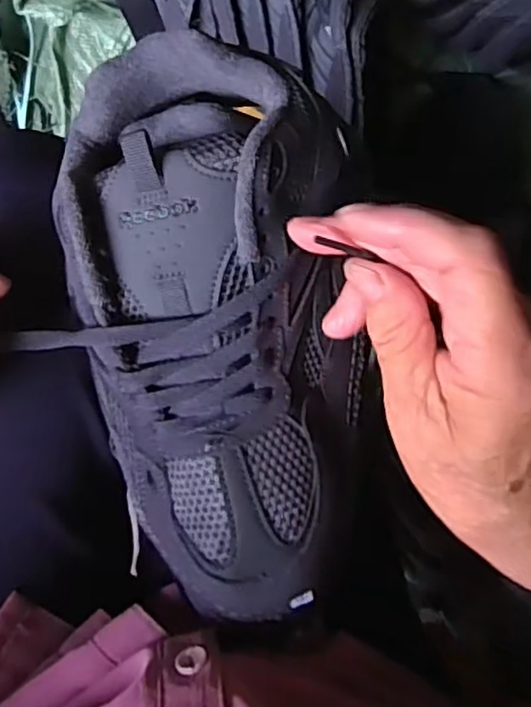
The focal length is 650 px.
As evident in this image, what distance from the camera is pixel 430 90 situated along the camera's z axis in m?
0.719

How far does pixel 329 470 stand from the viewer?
310mm

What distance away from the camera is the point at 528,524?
25.2 cm

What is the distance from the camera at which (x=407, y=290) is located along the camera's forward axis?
23.2 cm

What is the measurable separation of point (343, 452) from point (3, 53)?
22.95 inches

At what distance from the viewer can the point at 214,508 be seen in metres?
0.288

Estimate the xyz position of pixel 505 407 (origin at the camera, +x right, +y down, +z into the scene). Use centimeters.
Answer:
(7.6, 1.4, 21.9)

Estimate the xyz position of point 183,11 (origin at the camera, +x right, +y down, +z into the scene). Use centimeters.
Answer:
(-8.5, -35.6, 61.7)

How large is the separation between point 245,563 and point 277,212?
143 mm

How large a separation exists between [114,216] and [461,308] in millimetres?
139

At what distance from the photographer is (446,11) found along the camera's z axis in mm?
668

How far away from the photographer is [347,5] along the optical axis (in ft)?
1.886

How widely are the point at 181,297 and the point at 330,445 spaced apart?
101mm

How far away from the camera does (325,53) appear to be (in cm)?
60.5

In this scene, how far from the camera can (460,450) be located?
23.4 cm

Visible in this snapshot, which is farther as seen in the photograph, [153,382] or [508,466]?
[153,382]

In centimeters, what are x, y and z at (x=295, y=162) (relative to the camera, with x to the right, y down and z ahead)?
(1.2, -7.8, 25.2)

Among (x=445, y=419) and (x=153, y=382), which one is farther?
(x=153, y=382)

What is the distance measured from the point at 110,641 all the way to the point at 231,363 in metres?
0.142

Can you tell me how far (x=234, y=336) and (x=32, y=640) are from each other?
0.637 ft
